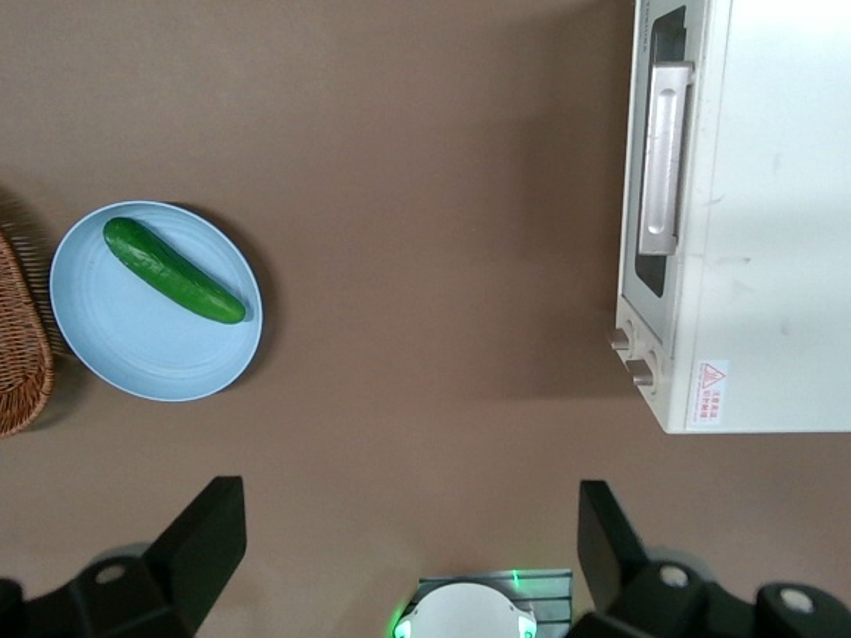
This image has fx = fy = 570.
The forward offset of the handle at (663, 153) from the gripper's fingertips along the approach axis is 25.6 centimeters.
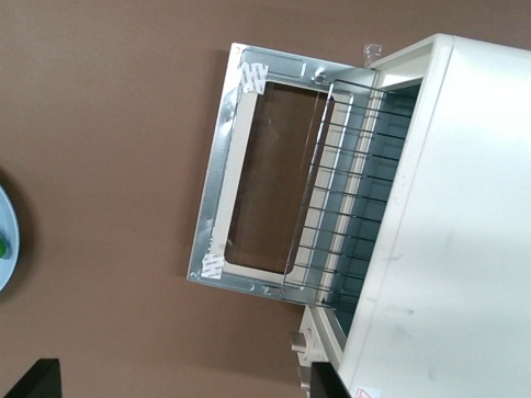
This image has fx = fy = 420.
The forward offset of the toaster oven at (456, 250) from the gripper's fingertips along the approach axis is 18.3 centimeters.
